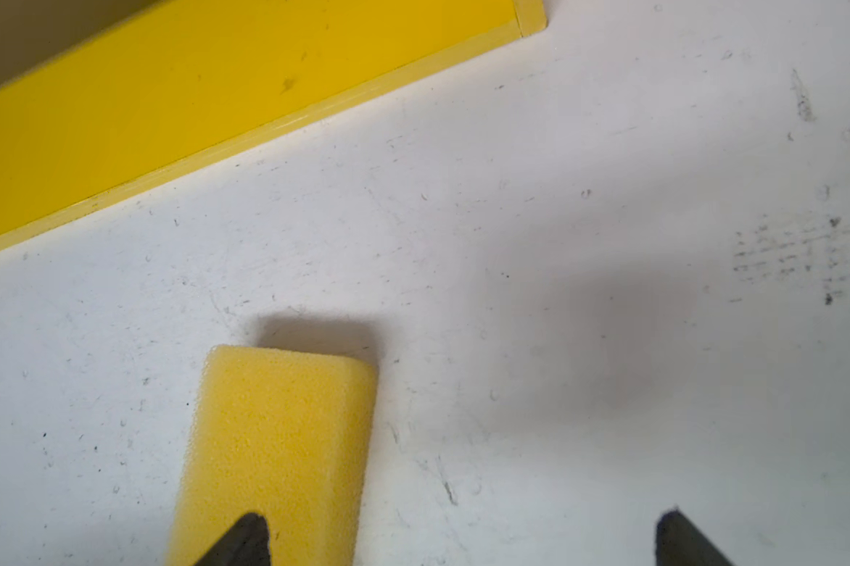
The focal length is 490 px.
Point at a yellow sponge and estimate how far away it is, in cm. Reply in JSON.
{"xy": [283, 419], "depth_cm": 19.0}
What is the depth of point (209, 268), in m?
0.252
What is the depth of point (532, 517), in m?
0.177
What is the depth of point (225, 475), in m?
0.193
